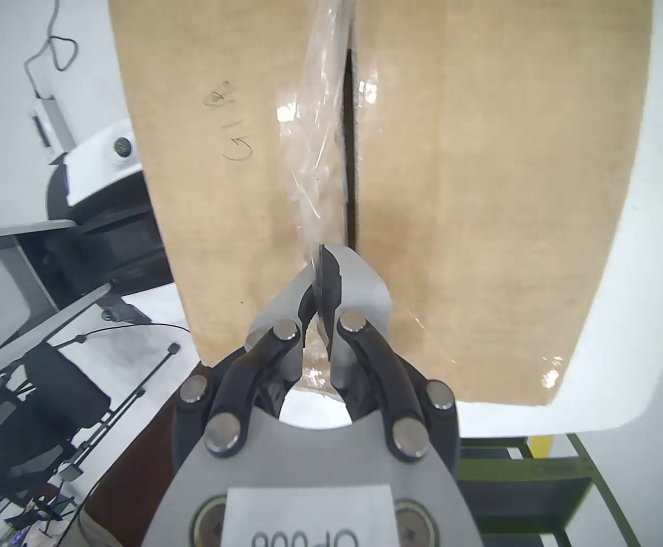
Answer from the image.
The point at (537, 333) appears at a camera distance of 12.2 centimeters.
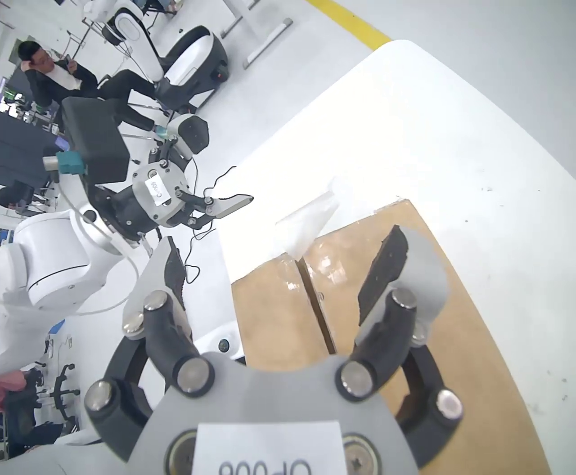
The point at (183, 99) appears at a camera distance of 176.0 centimeters.
